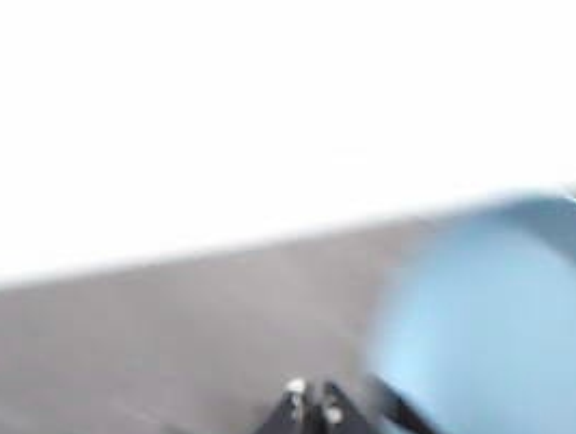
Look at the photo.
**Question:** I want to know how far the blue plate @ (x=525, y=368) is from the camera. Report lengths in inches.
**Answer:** 20.0 inches or so.

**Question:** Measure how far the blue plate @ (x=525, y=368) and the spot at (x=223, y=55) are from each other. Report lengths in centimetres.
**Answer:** 45.0 centimetres or so.

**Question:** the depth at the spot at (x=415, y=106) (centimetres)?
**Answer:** The spot at (x=415, y=106) sits about 96.3 centimetres away.

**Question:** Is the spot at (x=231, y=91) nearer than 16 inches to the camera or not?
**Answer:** nope

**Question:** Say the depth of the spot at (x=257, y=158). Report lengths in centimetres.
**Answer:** It's about 91.3 centimetres away.

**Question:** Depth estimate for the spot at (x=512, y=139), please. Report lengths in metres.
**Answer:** It's roughly 1.028 metres from the lens.

